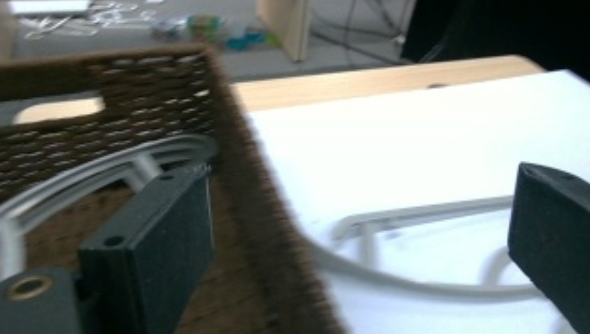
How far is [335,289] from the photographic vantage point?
31.9 cm

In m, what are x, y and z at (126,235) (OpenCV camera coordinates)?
(-0.028, 0.012, 0.071)

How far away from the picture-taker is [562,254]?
8.0 centimetres

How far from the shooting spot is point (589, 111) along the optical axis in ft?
1.831

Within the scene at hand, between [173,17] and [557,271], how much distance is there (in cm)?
230.9

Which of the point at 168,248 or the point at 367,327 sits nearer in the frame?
the point at 168,248

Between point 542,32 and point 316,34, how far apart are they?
3.961 feet

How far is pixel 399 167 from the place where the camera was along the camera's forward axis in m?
0.432

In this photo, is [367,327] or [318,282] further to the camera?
[367,327]

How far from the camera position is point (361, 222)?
37.0cm

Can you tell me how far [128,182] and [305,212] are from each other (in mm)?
150

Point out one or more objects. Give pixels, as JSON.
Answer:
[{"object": "hanger", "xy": [429, 214]}]

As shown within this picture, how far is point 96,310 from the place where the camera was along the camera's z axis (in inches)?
2.75

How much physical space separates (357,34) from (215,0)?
83.5 cm

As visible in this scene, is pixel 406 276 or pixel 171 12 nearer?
pixel 406 276

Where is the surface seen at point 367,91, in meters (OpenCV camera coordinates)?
(0.104, -0.108, 0.572)

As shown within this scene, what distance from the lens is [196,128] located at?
1.249ft

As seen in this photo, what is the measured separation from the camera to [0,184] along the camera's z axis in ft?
1.126
